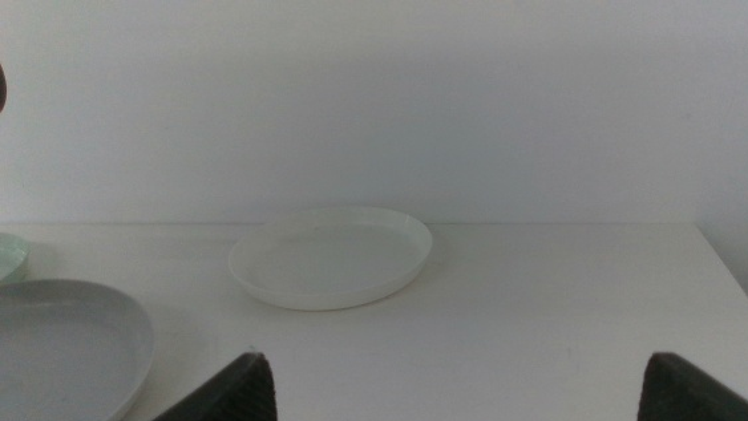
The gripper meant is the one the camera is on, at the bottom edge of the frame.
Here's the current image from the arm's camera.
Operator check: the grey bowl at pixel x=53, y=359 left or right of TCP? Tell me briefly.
From what I can see, left.

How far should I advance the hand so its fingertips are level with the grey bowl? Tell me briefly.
Approximately 10.9 inches.

